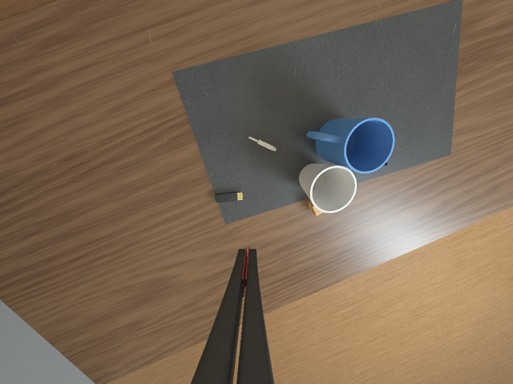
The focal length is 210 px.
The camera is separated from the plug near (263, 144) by 35.0 centimeters.
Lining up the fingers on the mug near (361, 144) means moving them 17.6 centimeters right and 0.7 centimeters up.
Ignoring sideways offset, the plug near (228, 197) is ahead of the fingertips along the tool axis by 23.1 centimeters.
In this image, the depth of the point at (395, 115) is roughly 38.0 centimeters.
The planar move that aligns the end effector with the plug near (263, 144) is 0.7 centimeters right and 0.9 centimeters up.
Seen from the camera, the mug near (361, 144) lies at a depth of 36.2 centimeters.
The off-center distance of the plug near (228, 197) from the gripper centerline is 5.3 centimeters left.
